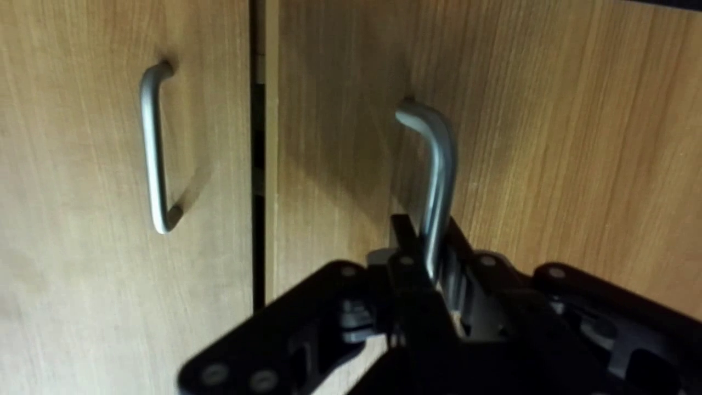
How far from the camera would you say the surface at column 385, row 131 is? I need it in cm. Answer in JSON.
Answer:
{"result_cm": 16.5}
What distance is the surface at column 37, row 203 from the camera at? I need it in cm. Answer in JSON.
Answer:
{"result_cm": 27.5}
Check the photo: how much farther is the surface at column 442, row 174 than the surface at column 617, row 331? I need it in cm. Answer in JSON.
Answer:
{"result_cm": 3.9}
